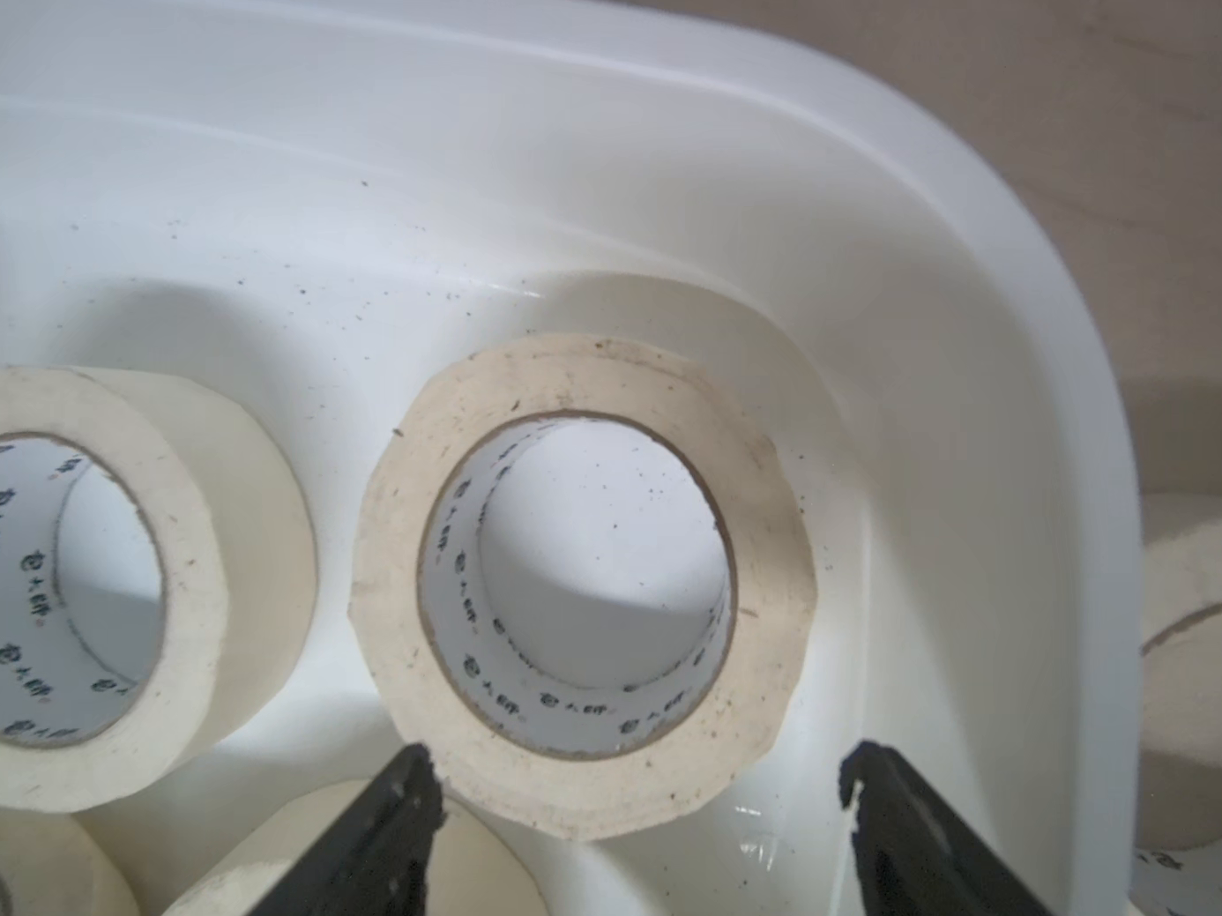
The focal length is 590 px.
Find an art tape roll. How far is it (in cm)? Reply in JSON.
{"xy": [89, 583], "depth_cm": 20.1}
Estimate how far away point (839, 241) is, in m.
0.107
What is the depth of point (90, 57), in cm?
12.1
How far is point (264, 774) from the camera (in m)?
0.198
